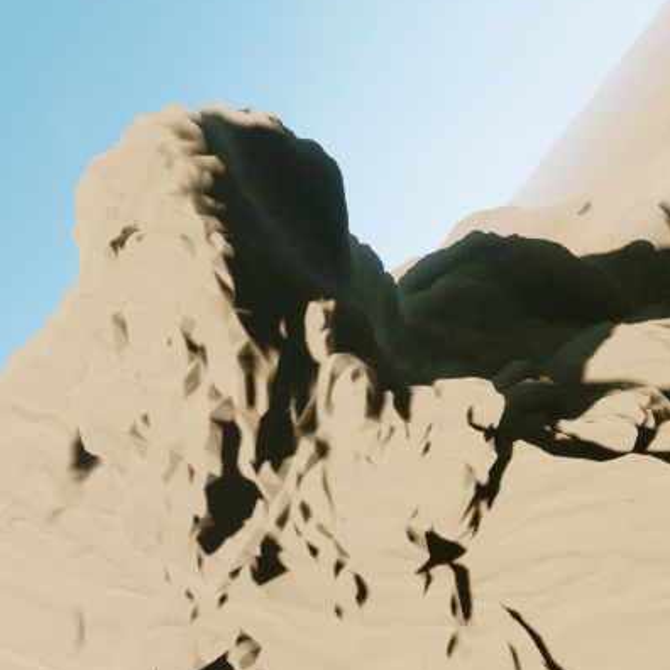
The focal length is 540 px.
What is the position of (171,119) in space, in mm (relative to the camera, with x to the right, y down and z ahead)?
(-6895, -9142, 24820)

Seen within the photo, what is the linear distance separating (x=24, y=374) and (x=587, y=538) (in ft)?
85.4

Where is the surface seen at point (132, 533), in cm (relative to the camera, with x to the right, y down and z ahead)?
(-746, 744, 2019)

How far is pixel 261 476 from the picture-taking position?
20.0 metres

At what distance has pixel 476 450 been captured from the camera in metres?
18.1

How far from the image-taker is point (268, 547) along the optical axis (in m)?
19.8

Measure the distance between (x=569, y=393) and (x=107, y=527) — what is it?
74.4ft

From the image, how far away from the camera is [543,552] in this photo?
15.4 meters

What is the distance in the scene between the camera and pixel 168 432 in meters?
19.7

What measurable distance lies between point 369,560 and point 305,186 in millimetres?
17204

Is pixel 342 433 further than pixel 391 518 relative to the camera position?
Yes

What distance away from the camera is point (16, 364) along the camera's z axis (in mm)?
30986

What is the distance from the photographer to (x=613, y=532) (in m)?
14.2

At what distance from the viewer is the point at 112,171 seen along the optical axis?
23305 millimetres

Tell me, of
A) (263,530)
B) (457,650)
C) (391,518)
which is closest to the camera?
(457,650)

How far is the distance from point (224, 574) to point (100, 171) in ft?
54.5

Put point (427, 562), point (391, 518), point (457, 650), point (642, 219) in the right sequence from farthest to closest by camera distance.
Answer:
point (642, 219) > point (391, 518) > point (427, 562) > point (457, 650)

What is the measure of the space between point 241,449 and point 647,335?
2024cm

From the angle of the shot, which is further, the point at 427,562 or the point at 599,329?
the point at 599,329

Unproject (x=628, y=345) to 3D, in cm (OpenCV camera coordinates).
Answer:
(1436, 56, 2542)

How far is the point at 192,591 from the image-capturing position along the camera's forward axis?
64.2 feet

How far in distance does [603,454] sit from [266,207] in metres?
19.2

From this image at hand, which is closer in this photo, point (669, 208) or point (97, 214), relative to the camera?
point (97, 214)
